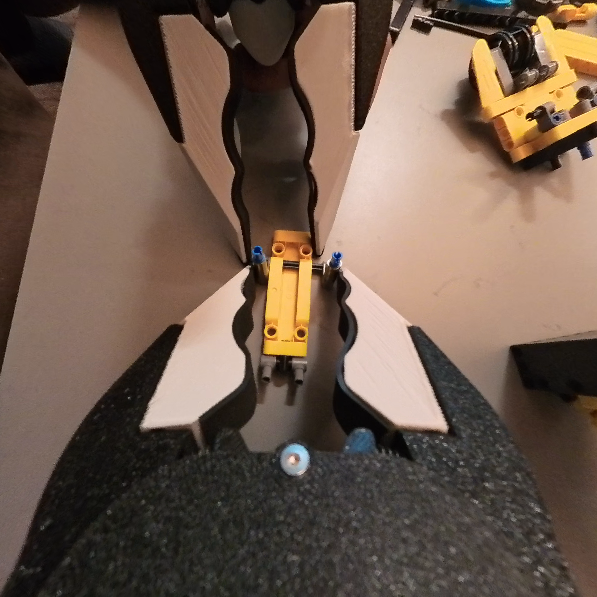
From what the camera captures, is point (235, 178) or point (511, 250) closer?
point (235, 178)

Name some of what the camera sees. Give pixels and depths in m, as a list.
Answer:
- assembly (285, 303): 0.147 m
- larger yellow brick model (532, 97): 0.164 m

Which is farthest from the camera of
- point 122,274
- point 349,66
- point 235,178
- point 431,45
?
point 431,45

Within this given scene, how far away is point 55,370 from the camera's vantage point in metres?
0.141

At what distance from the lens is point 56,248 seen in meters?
0.156

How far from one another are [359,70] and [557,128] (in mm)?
135

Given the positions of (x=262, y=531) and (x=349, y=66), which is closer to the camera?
(x=262, y=531)

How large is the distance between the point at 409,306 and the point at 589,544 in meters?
0.143

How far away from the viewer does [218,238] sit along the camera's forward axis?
160mm

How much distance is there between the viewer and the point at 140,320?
14.8cm

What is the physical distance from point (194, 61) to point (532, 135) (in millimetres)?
199

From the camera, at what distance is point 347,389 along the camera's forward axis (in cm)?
7.2

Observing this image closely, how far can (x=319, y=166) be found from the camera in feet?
0.394

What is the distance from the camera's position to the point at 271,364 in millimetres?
135

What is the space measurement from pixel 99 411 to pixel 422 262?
165 millimetres

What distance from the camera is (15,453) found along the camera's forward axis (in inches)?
5.22

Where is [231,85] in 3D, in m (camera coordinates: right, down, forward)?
(-0.027, -0.087, 0.105)

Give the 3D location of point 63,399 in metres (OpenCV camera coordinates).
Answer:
(-0.124, 0.053, 0.138)
